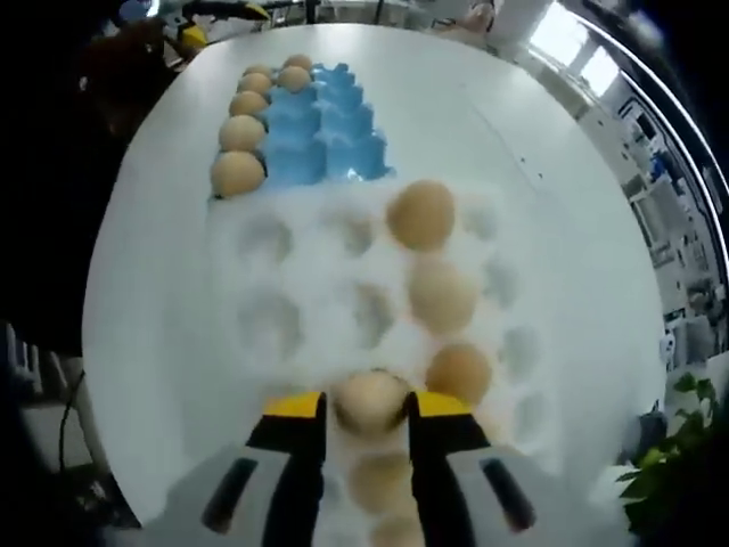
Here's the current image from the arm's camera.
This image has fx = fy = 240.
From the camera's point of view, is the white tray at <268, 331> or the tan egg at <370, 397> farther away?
white tray
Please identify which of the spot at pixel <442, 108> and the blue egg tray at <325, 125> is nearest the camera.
blue egg tray at <325, 125>
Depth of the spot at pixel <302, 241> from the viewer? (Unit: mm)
140
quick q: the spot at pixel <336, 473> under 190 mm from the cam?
Yes.
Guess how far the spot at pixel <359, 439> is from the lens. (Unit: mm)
107
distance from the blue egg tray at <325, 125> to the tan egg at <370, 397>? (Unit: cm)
20.5
